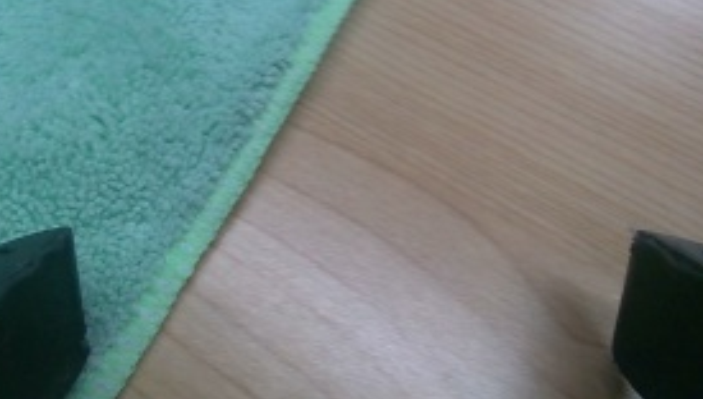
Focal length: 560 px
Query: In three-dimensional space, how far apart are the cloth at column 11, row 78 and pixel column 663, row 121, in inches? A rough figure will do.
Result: ~5 inches.
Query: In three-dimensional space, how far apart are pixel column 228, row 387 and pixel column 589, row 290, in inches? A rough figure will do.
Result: ~3 inches.
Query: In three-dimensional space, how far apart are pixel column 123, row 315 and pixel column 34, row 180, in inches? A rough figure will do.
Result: ~1 inch.
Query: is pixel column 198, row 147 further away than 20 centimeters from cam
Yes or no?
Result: No.
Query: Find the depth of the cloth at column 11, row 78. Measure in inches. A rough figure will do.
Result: ~4 inches.
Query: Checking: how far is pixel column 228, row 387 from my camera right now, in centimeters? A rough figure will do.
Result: ~9 centimeters.
